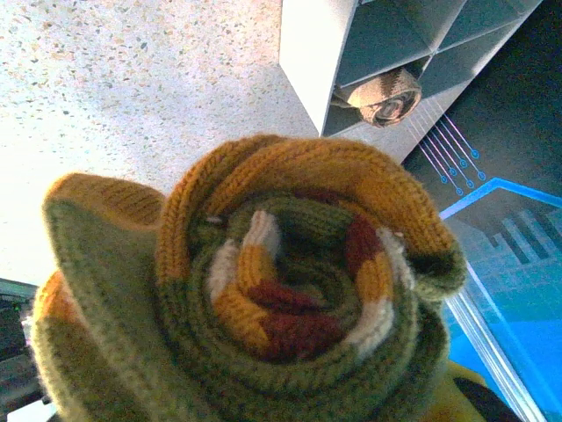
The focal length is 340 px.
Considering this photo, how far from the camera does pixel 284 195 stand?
76 millimetres

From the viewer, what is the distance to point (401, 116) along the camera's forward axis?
26.0cm

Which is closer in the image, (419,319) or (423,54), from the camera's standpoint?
(419,319)

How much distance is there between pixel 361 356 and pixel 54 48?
22.7 cm

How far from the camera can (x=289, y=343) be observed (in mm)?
58

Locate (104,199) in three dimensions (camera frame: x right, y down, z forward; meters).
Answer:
(-0.035, -0.002, 0.067)

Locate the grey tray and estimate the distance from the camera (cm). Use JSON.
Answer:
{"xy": [307, 61], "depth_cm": 22.8}

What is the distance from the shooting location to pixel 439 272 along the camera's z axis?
6.8cm

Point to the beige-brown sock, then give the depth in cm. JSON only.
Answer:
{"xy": [386, 95], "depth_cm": 22.8}

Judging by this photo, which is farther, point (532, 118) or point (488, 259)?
point (488, 259)

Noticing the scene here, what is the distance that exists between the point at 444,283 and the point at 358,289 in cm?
1.7

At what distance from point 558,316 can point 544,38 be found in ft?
1.513

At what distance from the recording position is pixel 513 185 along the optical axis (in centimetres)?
57.2

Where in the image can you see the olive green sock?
(299, 290)

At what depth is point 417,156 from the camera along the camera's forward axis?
30.15 inches

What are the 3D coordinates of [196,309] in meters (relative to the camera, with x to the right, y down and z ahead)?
(-0.015, 0.018, 0.062)

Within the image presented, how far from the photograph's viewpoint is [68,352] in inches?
2.09

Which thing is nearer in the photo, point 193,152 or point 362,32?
point 362,32

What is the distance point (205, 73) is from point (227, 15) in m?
0.050

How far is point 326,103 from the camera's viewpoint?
224mm
